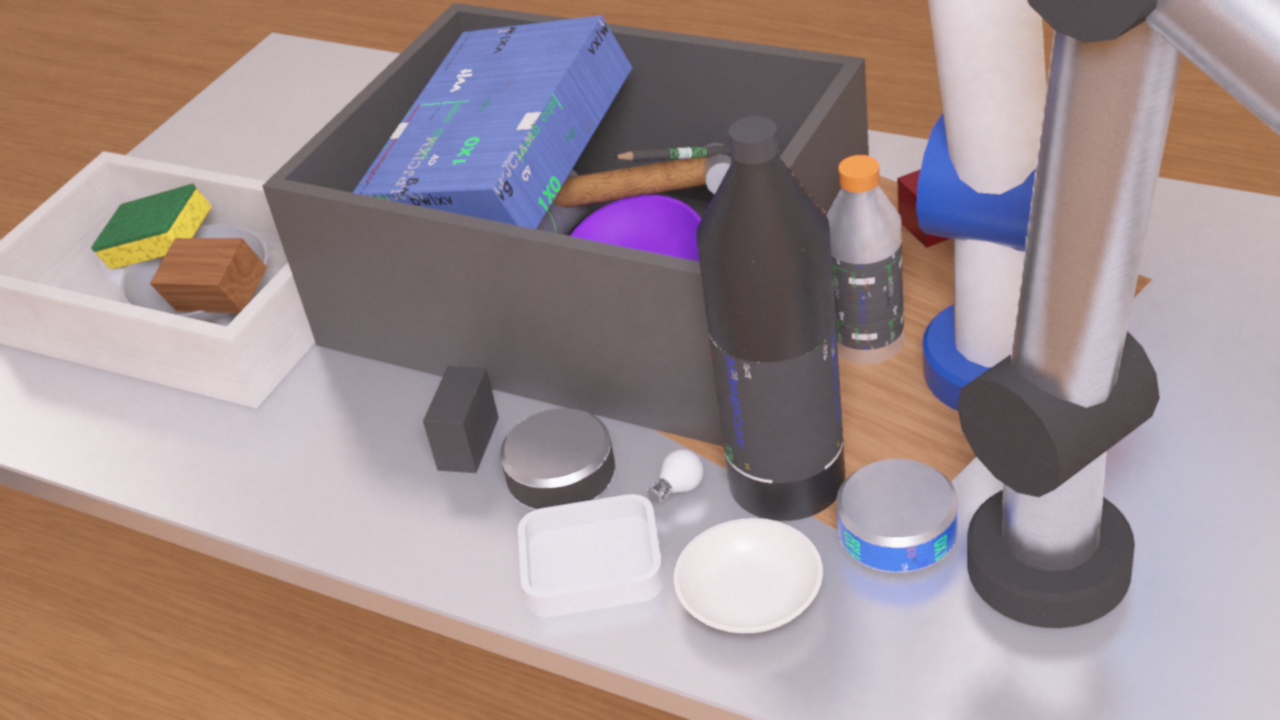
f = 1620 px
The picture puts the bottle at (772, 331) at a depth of 1.07 m.
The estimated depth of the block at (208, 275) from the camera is 1.37 m.
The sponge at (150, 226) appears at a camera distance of 1.44 m.
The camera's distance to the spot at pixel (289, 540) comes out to 1.24 m.
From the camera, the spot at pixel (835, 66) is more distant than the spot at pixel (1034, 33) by 0.32 m.
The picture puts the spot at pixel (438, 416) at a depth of 1.24 m.
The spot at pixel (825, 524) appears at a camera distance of 1.18 m.
